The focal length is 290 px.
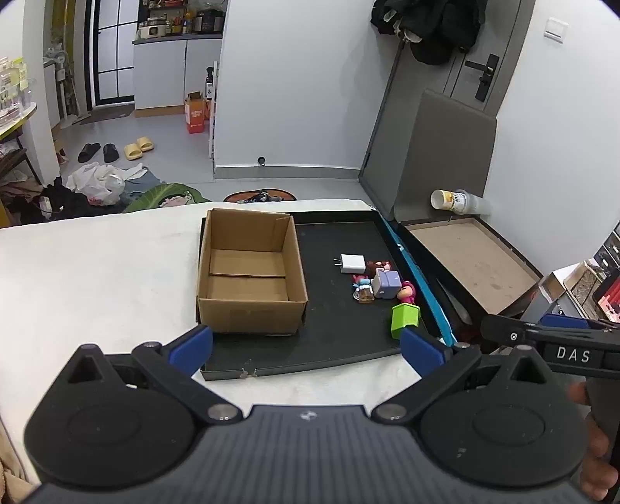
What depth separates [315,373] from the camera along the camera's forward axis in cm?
42.1

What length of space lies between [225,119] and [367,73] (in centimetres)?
81.2

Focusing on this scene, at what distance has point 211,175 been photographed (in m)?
1.59

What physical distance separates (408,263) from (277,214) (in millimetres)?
288

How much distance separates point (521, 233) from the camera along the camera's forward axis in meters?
0.79

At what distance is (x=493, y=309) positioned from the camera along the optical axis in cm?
59.0

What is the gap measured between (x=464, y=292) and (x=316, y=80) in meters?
1.29

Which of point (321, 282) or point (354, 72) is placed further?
point (354, 72)

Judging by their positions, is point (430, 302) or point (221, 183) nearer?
point (430, 302)

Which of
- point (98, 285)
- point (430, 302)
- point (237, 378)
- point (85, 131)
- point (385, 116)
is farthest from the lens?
point (85, 131)

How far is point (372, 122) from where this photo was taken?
1568 millimetres

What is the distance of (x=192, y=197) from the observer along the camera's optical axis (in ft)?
4.59

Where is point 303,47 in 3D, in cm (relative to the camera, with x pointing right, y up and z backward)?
(-2.2, 106.4, -115.9)

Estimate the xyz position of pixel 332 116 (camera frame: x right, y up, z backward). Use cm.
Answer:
(14.0, 81.7, -149.2)

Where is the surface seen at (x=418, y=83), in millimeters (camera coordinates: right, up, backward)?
(548, 878, -1165)

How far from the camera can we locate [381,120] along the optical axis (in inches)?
59.61

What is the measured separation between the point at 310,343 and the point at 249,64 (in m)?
1.35

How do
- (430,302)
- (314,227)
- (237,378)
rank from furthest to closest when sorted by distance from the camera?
(314,227) > (430,302) > (237,378)

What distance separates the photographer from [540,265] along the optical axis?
28.43 inches

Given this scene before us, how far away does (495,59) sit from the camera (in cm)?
70.9

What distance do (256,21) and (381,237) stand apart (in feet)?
3.94

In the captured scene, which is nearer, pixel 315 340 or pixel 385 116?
pixel 315 340

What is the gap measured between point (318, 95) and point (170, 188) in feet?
3.11
